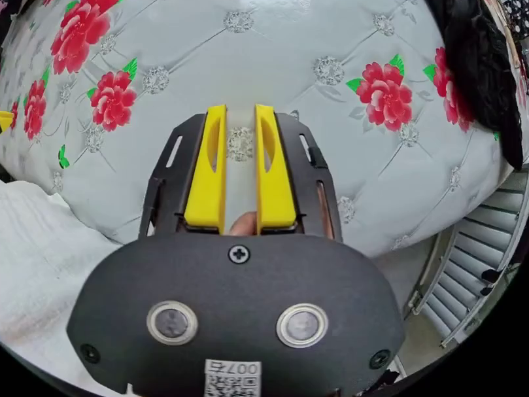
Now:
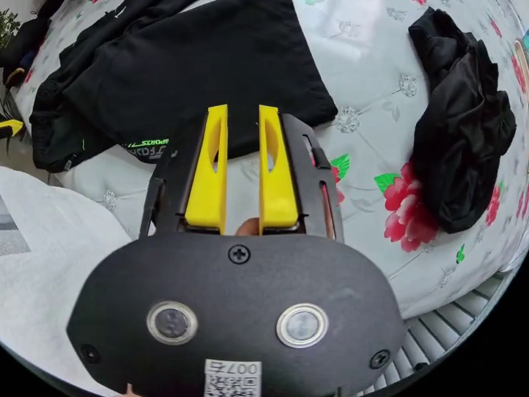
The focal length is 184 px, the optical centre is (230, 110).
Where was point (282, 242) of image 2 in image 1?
on the gripper
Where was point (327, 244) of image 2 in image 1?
on the gripper
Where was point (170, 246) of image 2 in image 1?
on the gripper
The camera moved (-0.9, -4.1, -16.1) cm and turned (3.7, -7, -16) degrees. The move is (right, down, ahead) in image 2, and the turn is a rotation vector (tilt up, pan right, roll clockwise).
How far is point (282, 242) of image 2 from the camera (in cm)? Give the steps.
In image 1: it moves with the camera, so can't triangulate
Depth ≈ 4.6 cm
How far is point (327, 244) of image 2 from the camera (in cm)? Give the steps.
In image 1: it moves with the camera, so can't triangulate
Depth ≈ 4.4 cm
